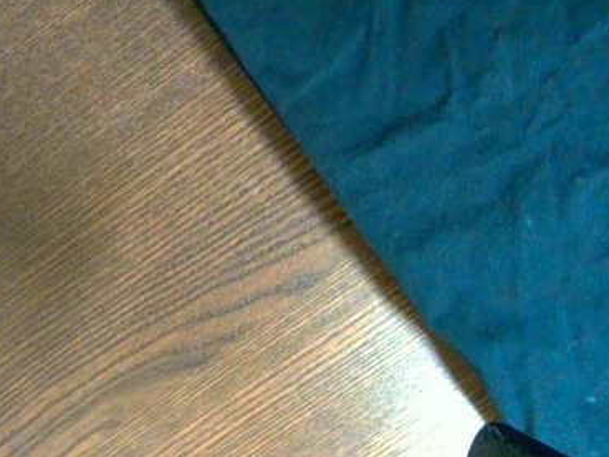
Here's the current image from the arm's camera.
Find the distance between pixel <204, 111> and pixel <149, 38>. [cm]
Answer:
3.5 cm
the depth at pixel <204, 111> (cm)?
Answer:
20.5 cm
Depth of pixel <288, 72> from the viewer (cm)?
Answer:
19.0 cm
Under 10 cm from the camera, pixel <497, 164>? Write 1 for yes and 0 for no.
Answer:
0
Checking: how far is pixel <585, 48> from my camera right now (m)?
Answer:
0.203 m
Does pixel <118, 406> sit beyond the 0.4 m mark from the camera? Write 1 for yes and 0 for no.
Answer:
0
